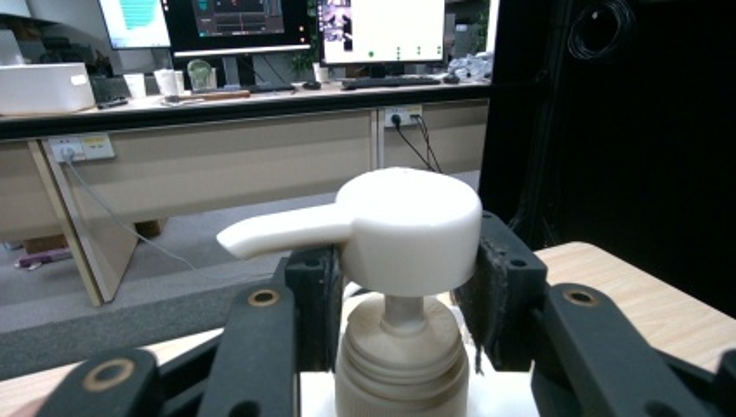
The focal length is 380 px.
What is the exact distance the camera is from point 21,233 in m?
1.302

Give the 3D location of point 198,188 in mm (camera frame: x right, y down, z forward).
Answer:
(-650, -78, 1442)

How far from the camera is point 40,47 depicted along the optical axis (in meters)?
3.878

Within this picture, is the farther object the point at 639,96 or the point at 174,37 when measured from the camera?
the point at 174,37

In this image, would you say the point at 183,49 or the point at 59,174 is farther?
the point at 183,49

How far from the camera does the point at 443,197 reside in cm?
8.6

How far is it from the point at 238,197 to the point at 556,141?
1.187 metres

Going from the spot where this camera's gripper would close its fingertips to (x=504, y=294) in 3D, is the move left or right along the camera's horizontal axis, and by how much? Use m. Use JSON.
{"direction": "right", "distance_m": 0.019}

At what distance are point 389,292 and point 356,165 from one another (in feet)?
5.143

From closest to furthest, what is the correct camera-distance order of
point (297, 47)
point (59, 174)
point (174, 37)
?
point (59, 174), point (174, 37), point (297, 47)

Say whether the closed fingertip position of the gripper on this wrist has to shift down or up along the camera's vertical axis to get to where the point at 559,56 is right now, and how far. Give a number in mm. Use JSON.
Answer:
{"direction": "up", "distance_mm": 475}

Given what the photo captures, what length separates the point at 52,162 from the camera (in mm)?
1238

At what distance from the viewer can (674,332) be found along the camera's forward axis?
1.356 feet

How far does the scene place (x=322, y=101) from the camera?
1.002m

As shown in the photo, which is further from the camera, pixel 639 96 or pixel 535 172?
pixel 535 172

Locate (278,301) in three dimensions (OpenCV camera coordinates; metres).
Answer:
(-0.017, 0.017, 0.070)

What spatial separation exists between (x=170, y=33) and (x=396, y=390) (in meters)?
1.822

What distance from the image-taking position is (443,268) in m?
0.081

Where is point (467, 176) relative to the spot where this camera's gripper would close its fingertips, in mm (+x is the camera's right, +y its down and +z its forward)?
(487, -170, 1765)

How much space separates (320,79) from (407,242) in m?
1.794

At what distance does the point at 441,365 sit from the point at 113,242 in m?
1.838

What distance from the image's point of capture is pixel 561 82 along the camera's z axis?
1173 millimetres

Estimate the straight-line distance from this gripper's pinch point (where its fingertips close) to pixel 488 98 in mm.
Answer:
1175

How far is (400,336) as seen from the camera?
92mm

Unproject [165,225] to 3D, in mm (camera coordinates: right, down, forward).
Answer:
(-1116, 89, 2069)

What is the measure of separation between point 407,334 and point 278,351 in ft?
0.139

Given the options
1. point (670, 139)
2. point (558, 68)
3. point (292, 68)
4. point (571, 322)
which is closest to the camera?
point (571, 322)
